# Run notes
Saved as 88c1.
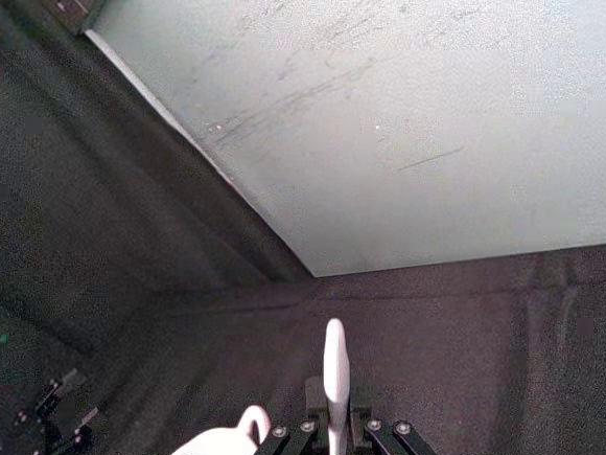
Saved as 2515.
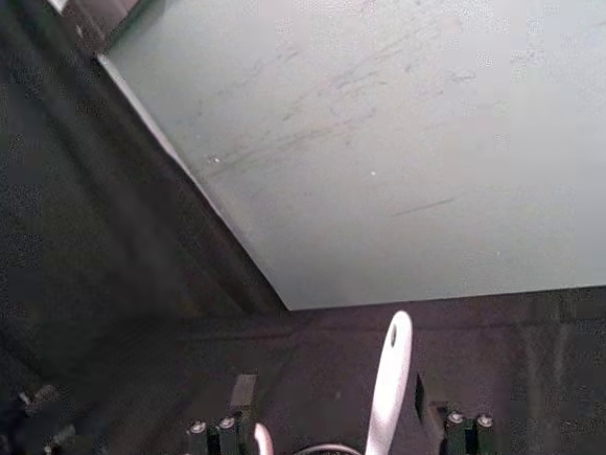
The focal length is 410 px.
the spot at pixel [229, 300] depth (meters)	1.024
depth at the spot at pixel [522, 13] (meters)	0.502
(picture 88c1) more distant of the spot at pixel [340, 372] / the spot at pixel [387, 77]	spot at pixel [387, 77]
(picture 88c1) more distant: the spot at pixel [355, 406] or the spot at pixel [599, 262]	spot at pixel [599, 262]
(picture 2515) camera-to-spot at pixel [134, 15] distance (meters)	0.736
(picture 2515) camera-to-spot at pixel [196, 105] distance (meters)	0.826
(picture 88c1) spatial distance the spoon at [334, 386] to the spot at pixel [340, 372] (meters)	0.005
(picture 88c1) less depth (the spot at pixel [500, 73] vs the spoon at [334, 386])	spoon at [334, 386]
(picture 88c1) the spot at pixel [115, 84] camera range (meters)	0.851
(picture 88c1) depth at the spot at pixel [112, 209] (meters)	0.900
